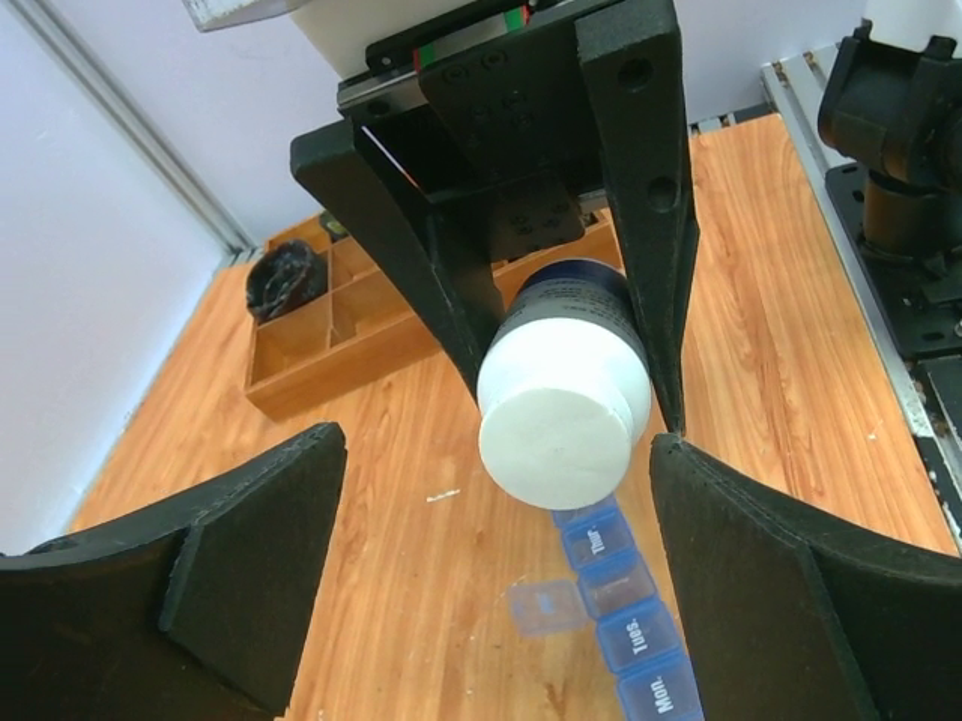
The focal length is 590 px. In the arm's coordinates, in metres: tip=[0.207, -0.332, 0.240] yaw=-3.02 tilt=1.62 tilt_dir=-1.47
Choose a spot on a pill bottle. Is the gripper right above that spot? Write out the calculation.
Pill bottle: at (562, 382)
Where the gripper would land: (487, 438)
Gap right in the picture ≈ 0.023 m
Gap up in the picture ≈ 0.005 m
Picture right, in the arm's axes = (cos(yaw), sin(yaw)) = (cos(-3.02), sin(-3.02)) = (-0.993, -0.121)
Picture up, in the arm's axes = (-sin(yaw), cos(yaw)) = (0.121, -0.993)
Move = gap right × picture right + gap up × picture up = 0.023 × (-0.993, -0.121) + 0.005 × (0.121, -0.993) = (-0.022, -0.008) m
Target = tip + move = (0.207, -0.332) + (-0.022, -0.008) = (0.185, -0.340) m
Length of the move = √((-0.022)² + (-0.008)²) = 0.023 m
Lined up (within 0.02 m)? 0.023 ≥ 0.02, so no
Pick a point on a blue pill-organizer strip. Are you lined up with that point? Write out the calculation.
Blue pill-organizer strip: at (636, 631)
Where the gripper would land: (487, 438)
Gap right in the picture ≈ -0.007 m (measured parallel to the ground, though from here the point appears right of the landing spot)
Gap up in the picture ≈ 0.017 m (measured parallel to the ground, though from here the point appears below the landing spot)
Picture right, in the arm's axes = (cos(yaw), sin(yaw)) = (cos(-3.02), sin(-3.02)) = (-0.993, -0.121)
Picture up, in the arm's axes = (-sin(yaw), cos(yaw)) = (0.121, -0.993)
Move = gap right × picture right + gap up × picture up = -0.007 × (-0.993, -0.121) + 0.017 × (0.121, -0.993) = (0.009, -0.016) m
Target = tip + move = (0.207, -0.332) + (0.009, -0.016) = (0.216, -0.348) m
Length of the move = √(0.009² + (-0.016)²) = 0.018 m
Lined up (within 0.02 m)? 0.018 < 0.02, so yes
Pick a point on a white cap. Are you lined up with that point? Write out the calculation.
White cap: at (556, 442)
Where the gripper would land: (487, 438)
Gap right in the picture ≈ 0.016 m
Gap up in the picture ≈ -0.002 m
Picture right, in the arm's axes = (cos(yaw), sin(yaw)) = (cos(-3.02), sin(-3.02)) = (-0.993, -0.121)
Picture up, in the arm's axes = (-sin(yaw), cos(yaw)) = (0.121, -0.993)
Move = gap right × picture right + gap up × picture up = 0.016 × (-0.993, -0.121) + (-0.002) × (0.121, -0.993) = (-0.016, 0.000) m
Target = tip + move = (0.207, -0.332) + (-0.016, 0.000) = (0.191, -0.332) m
Length of the move = √((-0.016)² + 0.000²) = 0.016 m
Lined up (within 0.02 m)? 0.016 < 0.02, so yes
